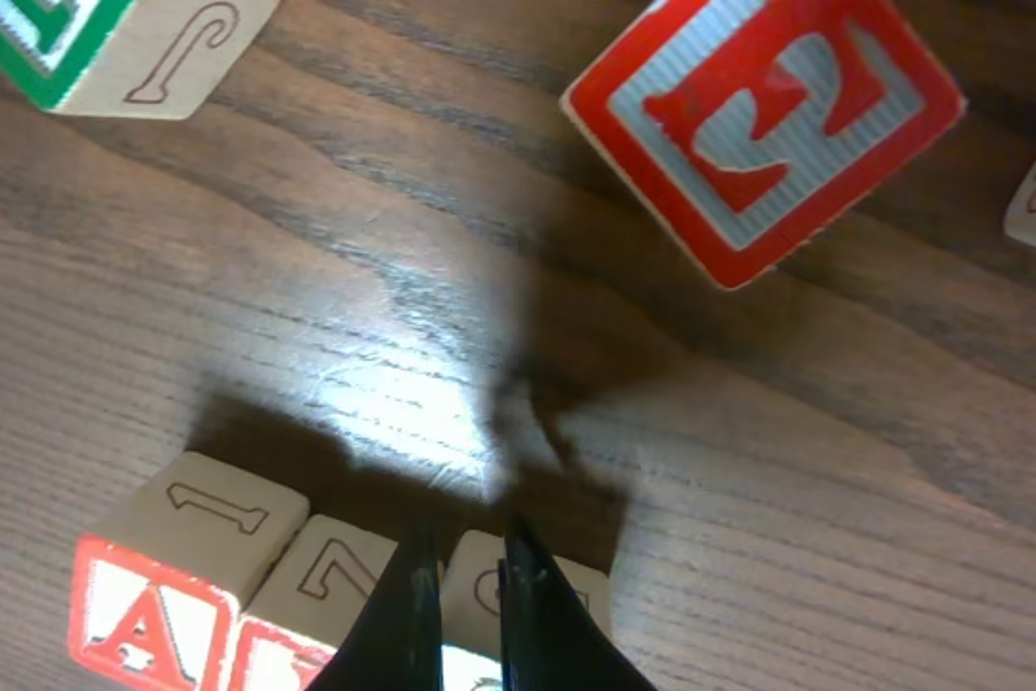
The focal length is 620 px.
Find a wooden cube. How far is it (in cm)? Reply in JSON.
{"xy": [470, 584], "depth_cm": 10.9}
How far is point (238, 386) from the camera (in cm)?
12.2
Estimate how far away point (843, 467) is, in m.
0.105
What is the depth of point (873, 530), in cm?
10.7
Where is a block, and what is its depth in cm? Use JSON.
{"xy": [181, 549], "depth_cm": 10.5}
